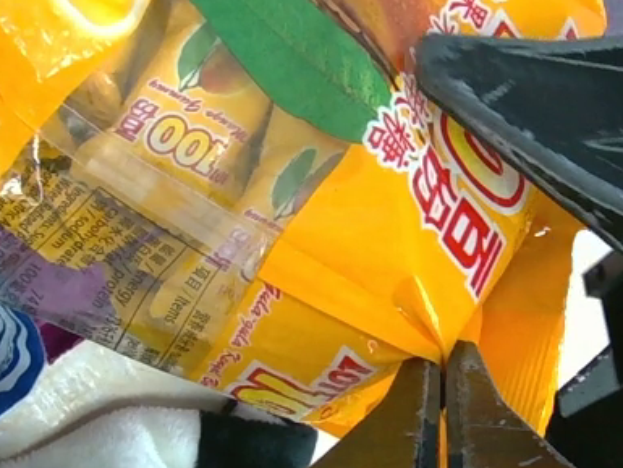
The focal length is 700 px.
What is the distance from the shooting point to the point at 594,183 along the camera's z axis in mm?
121

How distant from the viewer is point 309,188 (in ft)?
0.42

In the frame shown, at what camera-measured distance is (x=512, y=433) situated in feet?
0.29

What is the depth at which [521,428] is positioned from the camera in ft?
0.30

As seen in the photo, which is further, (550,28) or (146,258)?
(550,28)

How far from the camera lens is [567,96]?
5.21 inches

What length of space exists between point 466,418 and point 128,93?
78 millimetres

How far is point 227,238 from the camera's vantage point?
12.7 centimetres

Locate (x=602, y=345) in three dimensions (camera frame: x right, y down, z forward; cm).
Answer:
(17.8, 6.9, 40.4)

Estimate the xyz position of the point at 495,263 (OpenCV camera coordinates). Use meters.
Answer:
(0.039, 0.006, 0.142)

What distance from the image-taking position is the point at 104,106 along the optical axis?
0.13 m

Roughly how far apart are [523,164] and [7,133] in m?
0.09

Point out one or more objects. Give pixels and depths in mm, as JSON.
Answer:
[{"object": "orange candy bag", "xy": [154, 86], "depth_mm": 128}]

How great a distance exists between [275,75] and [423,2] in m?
0.04

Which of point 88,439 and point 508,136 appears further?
point 88,439

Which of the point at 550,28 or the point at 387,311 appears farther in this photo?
the point at 550,28

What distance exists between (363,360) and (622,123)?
6.9cm

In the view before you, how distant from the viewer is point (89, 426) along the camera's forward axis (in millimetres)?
264
